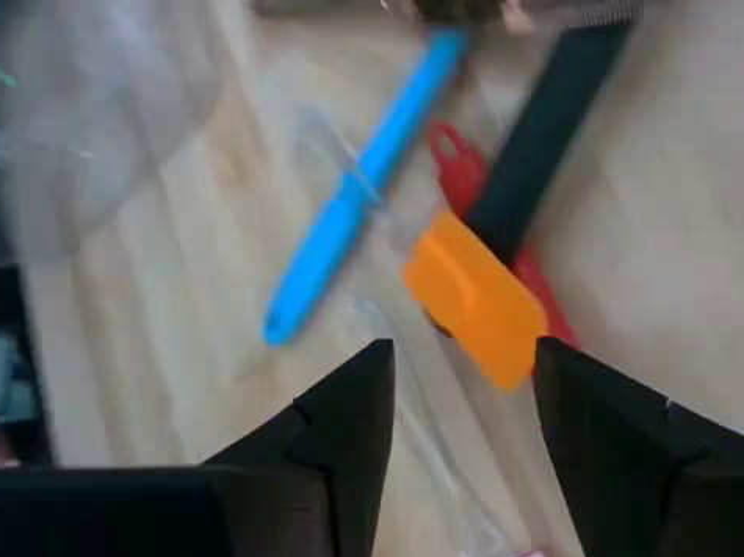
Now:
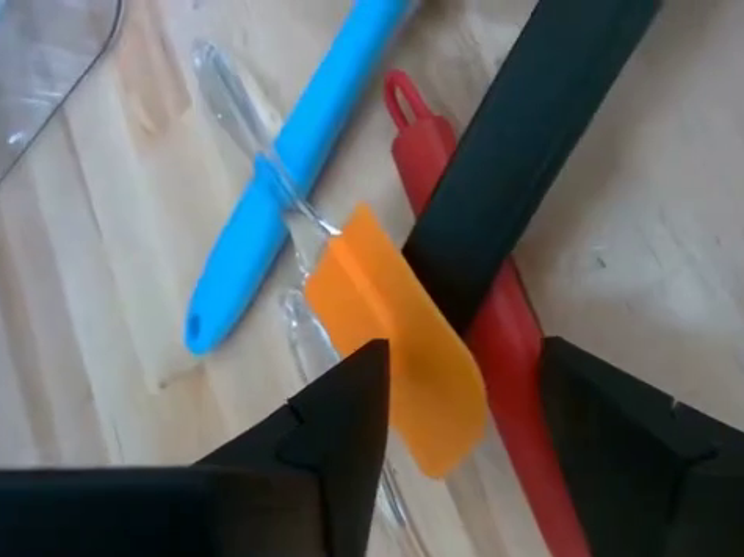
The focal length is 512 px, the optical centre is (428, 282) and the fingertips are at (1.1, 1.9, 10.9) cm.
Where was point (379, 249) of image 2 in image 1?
[457, 233]
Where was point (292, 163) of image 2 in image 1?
[370, 175]
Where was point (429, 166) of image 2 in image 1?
[469, 183]
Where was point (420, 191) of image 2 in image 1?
[462, 198]
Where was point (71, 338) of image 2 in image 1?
[151, 351]
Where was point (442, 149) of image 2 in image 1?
[477, 171]
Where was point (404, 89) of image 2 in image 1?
[449, 133]
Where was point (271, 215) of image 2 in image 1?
[346, 222]
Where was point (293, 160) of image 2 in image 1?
[371, 173]
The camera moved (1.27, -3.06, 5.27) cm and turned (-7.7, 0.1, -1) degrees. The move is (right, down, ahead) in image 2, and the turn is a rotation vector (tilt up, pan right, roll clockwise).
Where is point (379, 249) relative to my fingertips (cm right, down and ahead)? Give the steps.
Same point in image 1: (457, 233)
Lens distortion: small
Without the rotation = (457, 233) rotated by (7.7, -0.1, 1) degrees = (458, 163)
Shift in y = 163 - 249 = -86 px
Pixels from centre = 163 - 282 = -119 px
Depth = (focal length * move down - pixels from centre * move ahead) / shift = (512 * (-3.06) - (-119) * 5.27) / (-86) = (-1566.72 - (-627.13)) / (-86) = -939.59 / (-86) = 10.9 cm
Right of the camera = (x - centre x) * depth / focal length = (379 - 428) * 10.9 / 512 = -1.0 cm
Down from the camera = (y - centre y) * depth / focal length = (249 - 282) * 10.9 / 512 = -0.7 cm
Offset = (right, down, depth) - fingertips = (-1.0, -0.7, 10.9) - (1.1, 1.9, 10.9) = (-2.1, -2.6, 0.0) cm
Would closing now pinch that exact spot? no
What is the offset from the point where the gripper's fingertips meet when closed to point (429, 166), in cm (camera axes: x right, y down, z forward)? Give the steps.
Same point in image 1: (469, 183)
Lens distortion: small
Without the rotation = (469, 183) rotated by (7.7, -0.1, 1) degrees = (472, 110)
Shift in y = 110 - 166 = -56 px
Pixels from centre = 110 - 282 = -172 px
Depth = (focal length * move down - pixels from centre * move ahead) / shift = (512 * (-3.06) - (-172) * 5.27) / (-56) = (-1566.72 - (-906.44)) / (-56) = -660.28 / (-56) = 11.8 cm
Right of the camera = (x - centre x) * depth / focal length = (429 - 428) * 11.8 / 512 = 0.0 cm
Down from the camera = (y - centre y) * depth / focal length = (166 - 282) * 11.8 / 512 = -2.7 cm
Offset = (right, down, depth) - fingertips = (0.0, -2.7, 11.8) - (1.1, 1.9, 10.9) = (-1.1, -4.6, 0.9) cm
Would closing now pinch that exact spot? no
